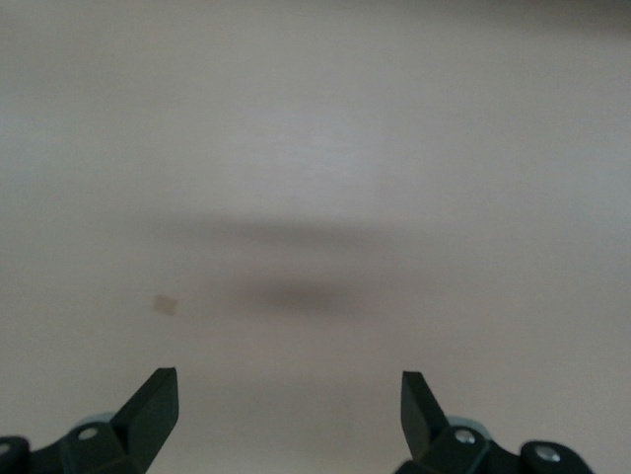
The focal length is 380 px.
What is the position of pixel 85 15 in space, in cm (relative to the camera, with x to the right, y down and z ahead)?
(-28.7, -27.5, 46.6)

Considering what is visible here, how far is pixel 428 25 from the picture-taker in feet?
1.567

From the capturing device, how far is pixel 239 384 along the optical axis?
53.5 cm

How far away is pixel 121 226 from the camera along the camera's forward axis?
0.502m

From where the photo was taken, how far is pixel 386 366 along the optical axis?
0.536 m

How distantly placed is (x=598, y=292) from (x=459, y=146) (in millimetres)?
288

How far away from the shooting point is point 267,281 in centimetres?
51.6

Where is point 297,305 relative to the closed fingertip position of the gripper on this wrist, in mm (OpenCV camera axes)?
(-18, 32, 358)

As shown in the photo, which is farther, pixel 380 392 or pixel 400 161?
pixel 380 392

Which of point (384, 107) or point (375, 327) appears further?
point (375, 327)

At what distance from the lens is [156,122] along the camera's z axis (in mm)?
486

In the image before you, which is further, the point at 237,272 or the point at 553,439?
the point at 553,439

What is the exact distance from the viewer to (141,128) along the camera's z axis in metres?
0.486

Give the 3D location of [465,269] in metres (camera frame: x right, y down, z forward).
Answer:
(0.202, 0.042, 0.521)

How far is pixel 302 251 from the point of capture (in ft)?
1.680

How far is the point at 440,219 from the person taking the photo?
20.11 inches

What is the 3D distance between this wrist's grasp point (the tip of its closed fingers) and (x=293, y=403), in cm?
41.6

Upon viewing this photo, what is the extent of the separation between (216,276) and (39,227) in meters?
0.240

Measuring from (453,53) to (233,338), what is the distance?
0.474 meters

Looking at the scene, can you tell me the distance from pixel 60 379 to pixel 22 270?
160 mm

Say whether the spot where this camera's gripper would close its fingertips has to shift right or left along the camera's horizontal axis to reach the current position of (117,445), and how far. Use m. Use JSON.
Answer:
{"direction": "left", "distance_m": 0.044}

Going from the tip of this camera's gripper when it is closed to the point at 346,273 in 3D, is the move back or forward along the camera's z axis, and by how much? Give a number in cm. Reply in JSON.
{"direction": "forward", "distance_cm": 35.3}

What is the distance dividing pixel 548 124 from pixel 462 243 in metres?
0.190

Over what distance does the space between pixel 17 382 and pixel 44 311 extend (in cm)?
11.2

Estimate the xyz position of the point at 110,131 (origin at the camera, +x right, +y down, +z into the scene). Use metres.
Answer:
(-0.266, -0.137, 0.486)
